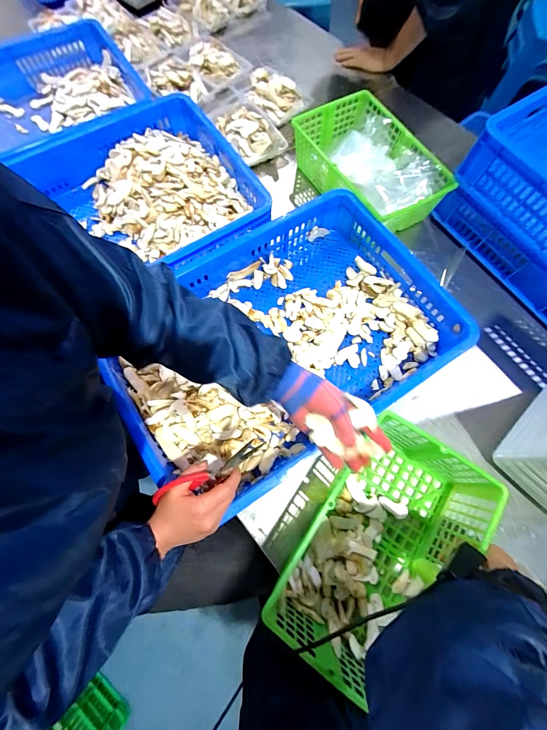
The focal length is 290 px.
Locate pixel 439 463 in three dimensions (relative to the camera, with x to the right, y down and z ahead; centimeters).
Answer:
(28.5, 16.8, 49.2)

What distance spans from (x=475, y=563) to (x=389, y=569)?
15.1 cm

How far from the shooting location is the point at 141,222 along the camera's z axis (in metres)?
0.635

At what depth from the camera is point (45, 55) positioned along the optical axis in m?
0.841

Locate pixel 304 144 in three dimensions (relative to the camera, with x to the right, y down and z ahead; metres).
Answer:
(0.073, -0.528, 0.688)

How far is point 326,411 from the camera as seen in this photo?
0.351m

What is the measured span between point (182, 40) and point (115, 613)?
1388mm

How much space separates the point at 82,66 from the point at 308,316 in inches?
42.03

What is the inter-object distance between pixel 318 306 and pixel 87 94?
0.881 meters

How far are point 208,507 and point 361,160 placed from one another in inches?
29.91

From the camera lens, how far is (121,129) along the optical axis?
69.8 cm

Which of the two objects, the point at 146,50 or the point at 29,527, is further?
the point at 146,50

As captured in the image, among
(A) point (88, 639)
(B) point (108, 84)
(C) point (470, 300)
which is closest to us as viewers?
(A) point (88, 639)

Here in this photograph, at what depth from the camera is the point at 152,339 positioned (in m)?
0.317

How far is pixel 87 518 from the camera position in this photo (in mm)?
220

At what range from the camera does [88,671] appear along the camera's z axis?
284 mm

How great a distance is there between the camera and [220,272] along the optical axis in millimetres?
602

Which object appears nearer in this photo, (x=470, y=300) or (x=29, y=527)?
(x=29, y=527)

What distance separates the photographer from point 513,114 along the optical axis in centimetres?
52.9

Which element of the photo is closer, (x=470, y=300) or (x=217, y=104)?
(x=470, y=300)

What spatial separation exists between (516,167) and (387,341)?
38.0 centimetres

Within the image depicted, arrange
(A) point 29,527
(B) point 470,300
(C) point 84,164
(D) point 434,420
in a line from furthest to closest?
1. (C) point 84,164
2. (B) point 470,300
3. (D) point 434,420
4. (A) point 29,527

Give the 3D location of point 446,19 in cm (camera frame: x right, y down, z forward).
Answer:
(40.8, -81.4, 67.7)
